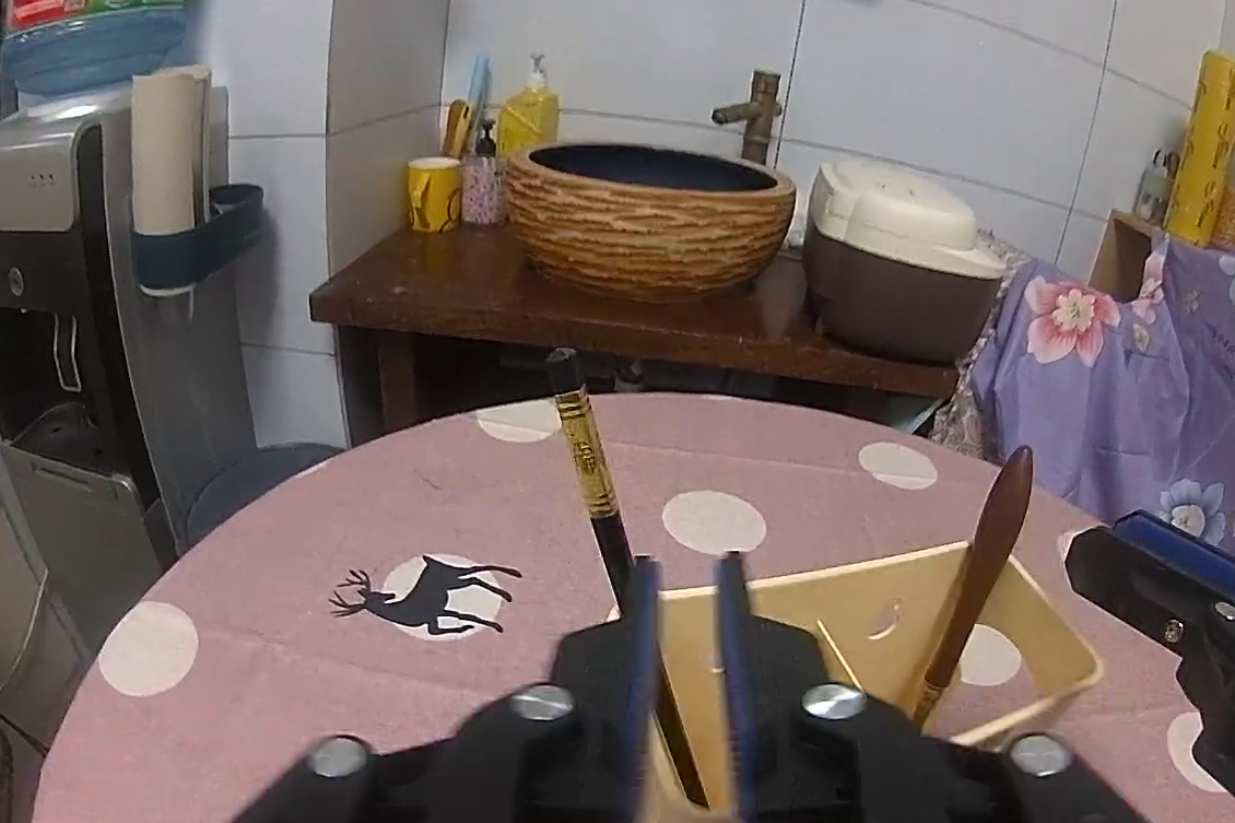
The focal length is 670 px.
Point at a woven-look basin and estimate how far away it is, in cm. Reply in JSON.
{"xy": [650, 215], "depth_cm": 70.8}
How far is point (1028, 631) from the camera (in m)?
0.199
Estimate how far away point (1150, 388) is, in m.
0.760
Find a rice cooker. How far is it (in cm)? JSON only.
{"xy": [898, 260], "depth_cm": 67.1}
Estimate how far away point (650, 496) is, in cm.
47.3
